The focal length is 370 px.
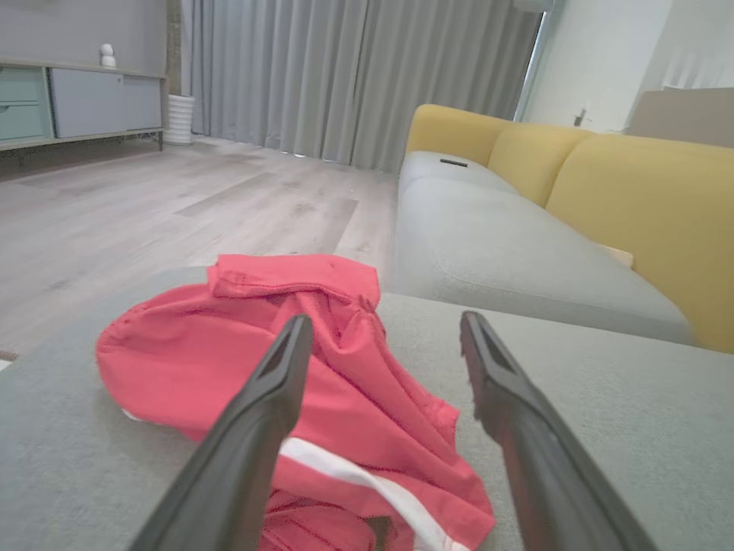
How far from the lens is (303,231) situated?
173.9cm

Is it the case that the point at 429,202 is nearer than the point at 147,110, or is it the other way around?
the point at 429,202

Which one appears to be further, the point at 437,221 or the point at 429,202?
the point at 429,202

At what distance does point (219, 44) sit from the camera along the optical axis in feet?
11.227

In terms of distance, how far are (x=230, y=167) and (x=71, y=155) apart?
893 mm

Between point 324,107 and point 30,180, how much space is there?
2.436 m

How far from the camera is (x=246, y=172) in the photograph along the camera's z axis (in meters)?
2.635

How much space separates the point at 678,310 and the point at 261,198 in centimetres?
190.4

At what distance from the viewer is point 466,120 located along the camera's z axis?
8.865 ft

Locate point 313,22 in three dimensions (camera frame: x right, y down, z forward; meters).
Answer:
(-0.463, -2.185, 3.304)

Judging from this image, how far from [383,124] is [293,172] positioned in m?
1.196

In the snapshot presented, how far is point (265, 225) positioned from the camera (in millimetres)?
1723

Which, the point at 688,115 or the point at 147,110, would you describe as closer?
the point at 688,115

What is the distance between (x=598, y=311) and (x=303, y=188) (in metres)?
2.099

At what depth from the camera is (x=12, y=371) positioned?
11.22 inches

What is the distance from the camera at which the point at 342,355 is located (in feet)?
0.700

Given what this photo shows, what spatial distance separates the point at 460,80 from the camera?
3.394 metres

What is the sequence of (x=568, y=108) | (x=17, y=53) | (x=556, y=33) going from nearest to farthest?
1. (x=17, y=53)
2. (x=568, y=108)
3. (x=556, y=33)

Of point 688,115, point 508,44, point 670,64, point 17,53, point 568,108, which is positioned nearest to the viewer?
point 688,115

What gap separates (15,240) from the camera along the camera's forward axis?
1203mm

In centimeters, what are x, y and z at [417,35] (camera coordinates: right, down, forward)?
(44.3, -208.2, 328.4)

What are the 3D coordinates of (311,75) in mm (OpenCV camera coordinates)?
(-497, -1807, 3463)

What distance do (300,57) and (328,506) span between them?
3.876 m
